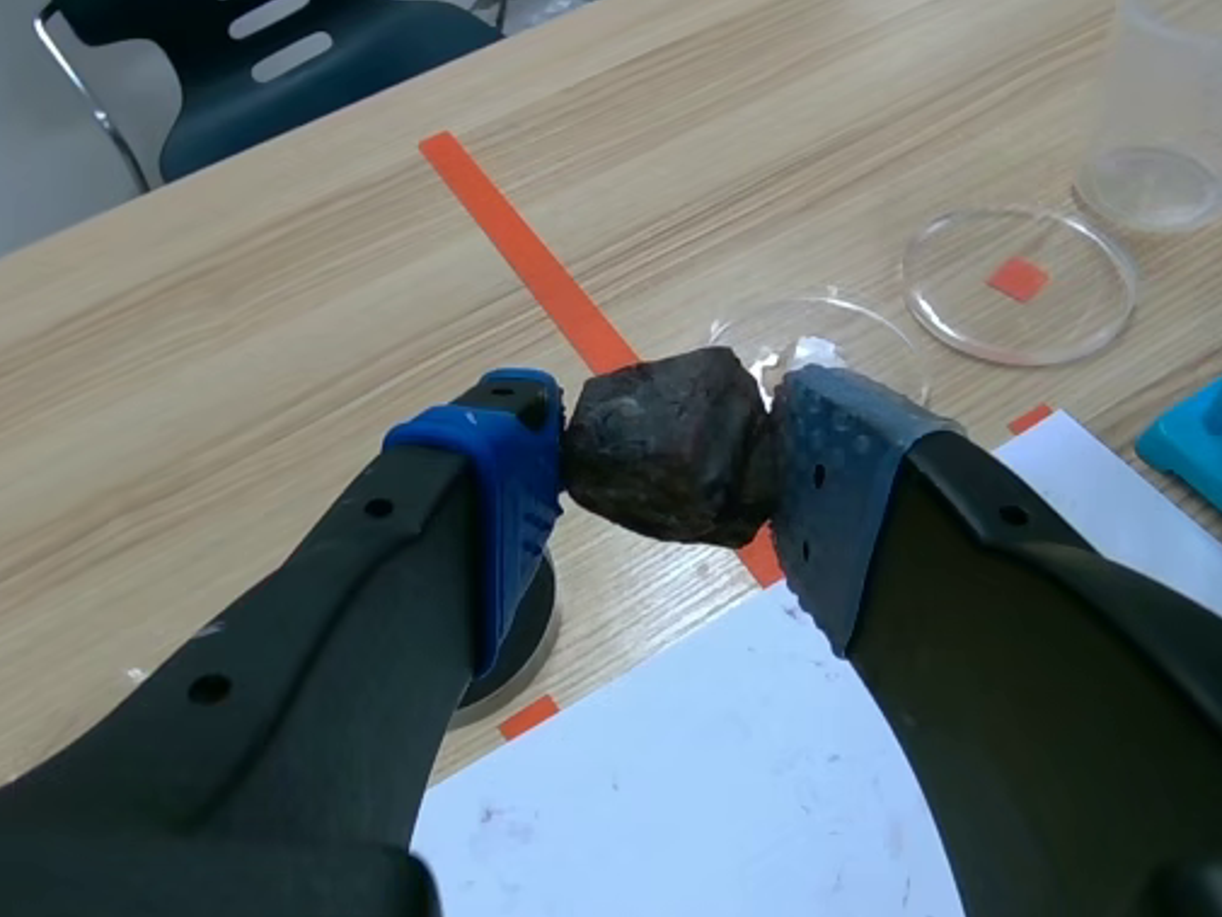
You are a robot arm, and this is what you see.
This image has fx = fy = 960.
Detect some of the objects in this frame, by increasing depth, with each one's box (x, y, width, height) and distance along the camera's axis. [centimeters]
1. black round object: [453, 556, 104, 170]; 32.1 cm
2. clear petri dish: [709, 290, 223, 114]; 39.8 cm
3. clear petri dish: [903, 208, 234, 157]; 40.0 cm

